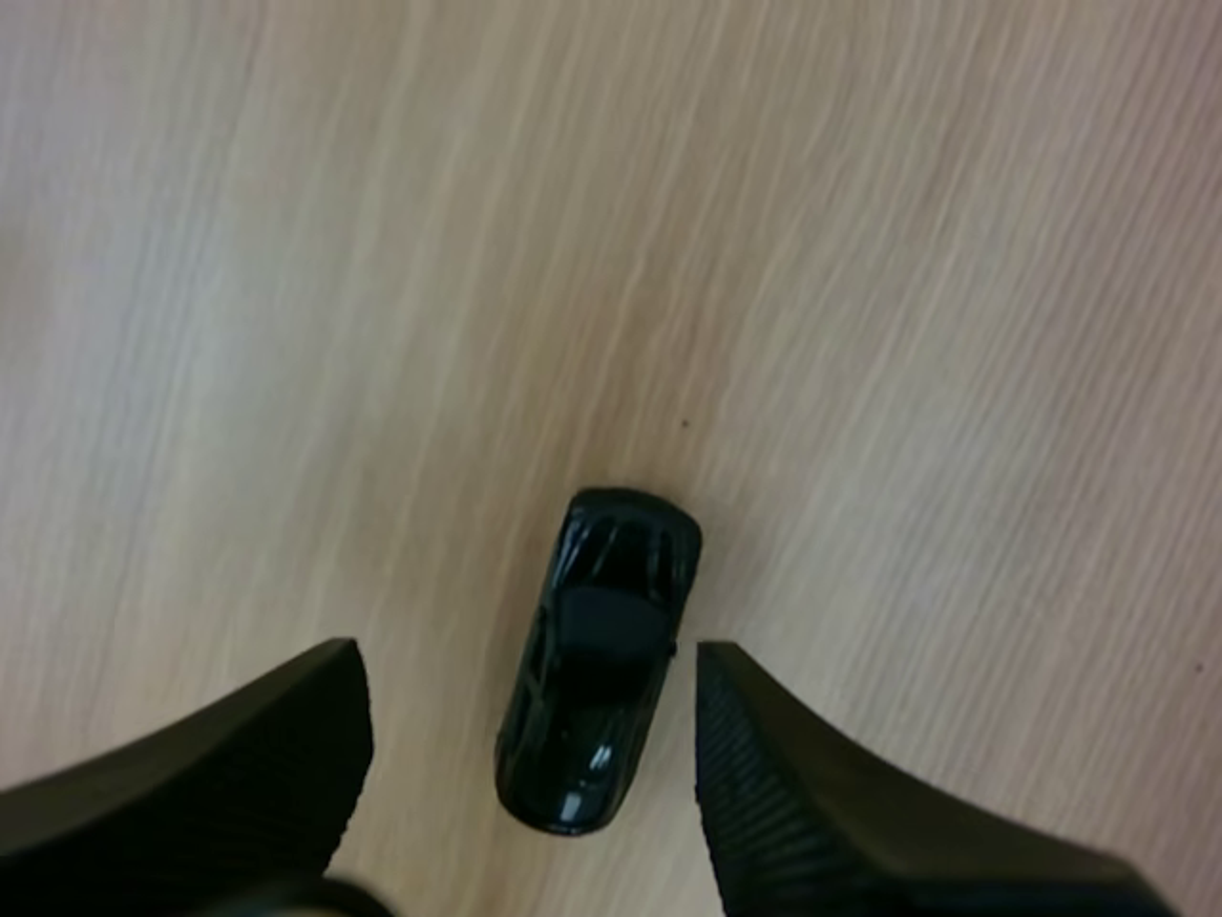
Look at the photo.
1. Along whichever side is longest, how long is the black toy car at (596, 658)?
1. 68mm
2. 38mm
1
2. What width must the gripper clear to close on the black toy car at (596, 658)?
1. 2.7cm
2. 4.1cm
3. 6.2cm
1
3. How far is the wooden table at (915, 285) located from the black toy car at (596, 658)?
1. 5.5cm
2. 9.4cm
2
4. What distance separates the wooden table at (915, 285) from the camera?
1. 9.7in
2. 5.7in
2
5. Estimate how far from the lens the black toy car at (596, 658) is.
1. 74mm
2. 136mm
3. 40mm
2
